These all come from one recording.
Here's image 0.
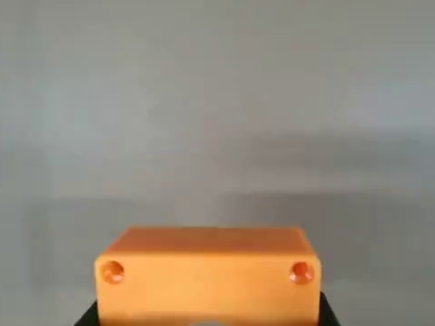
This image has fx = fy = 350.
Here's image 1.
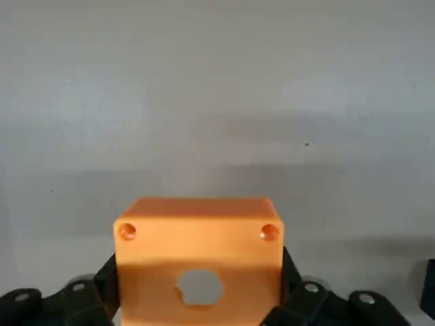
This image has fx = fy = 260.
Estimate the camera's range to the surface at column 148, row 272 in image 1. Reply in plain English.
The surface at column 148, row 272 in image 1 appears at a camera distance of 11.9 centimeters.
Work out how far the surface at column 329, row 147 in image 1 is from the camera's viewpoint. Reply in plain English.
From where the picture was taken, the surface at column 329, row 147 in image 1 is about 31.6 centimeters away.
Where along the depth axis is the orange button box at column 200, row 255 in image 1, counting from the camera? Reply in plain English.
The camera sees the orange button box at column 200, row 255 in image 1 at a depth of 11.7 centimeters.
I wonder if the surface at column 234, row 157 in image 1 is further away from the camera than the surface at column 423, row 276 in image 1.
no
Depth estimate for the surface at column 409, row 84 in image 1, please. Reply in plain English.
The distance from the camera to the surface at column 409, row 84 in image 1 is 30.9 centimeters.
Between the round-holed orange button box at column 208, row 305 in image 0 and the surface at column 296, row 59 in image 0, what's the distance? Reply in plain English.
The round-holed orange button box at column 208, row 305 in image 0 and the surface at column 296, row 59 in image 0 are 23.2 centimeters apart.
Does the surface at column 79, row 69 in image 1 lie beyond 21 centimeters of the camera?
yes
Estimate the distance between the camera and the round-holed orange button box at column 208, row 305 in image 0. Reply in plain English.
Looking through the camera, the round-holed orange button box at column 208, row 305 in image 0 is about 11.5 centimeters away.
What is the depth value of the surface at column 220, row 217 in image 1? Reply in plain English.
The depth of the surface at column 220, row 217 in image 1 is 11.6 centimeters.
